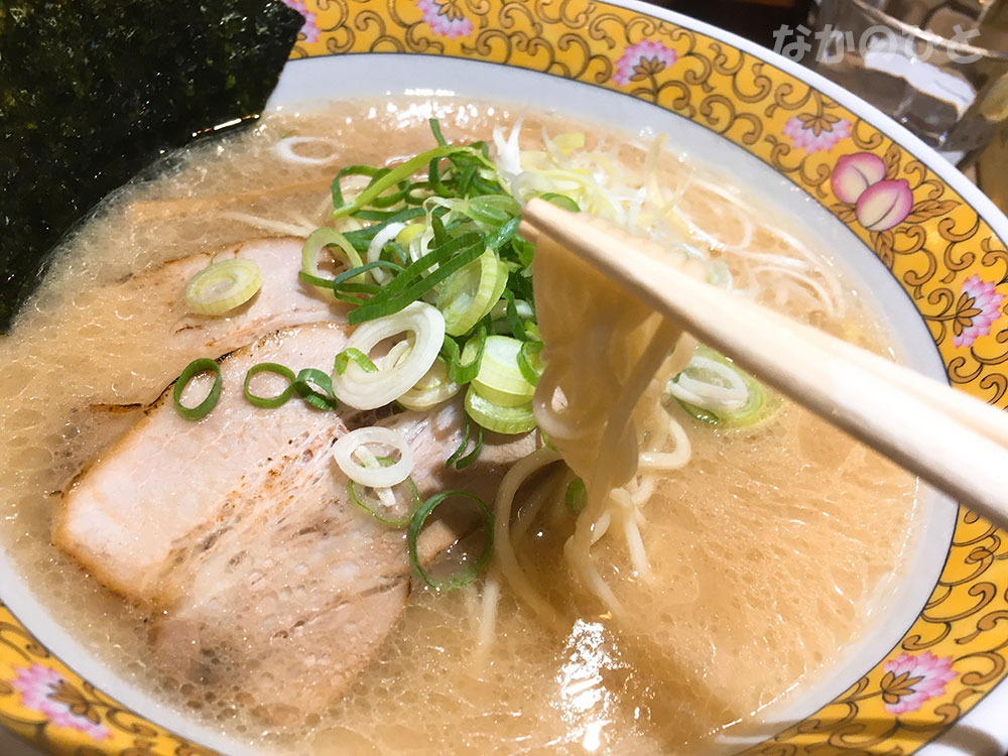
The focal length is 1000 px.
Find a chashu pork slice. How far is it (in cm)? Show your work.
Pixel: (265, 533)
Opposite edges: (84, 565), (531, 449)
Size in the image = √((531 - 84)² + (565 - 449)²) = 462 px
Real size ≈ 8.0 cm
Depth = focal length × real size / size in the image = 1000 × 8.0 / 462 = 17.3 cm
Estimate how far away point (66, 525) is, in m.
0.17
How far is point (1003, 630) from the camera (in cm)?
15.3
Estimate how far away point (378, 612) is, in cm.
17.3
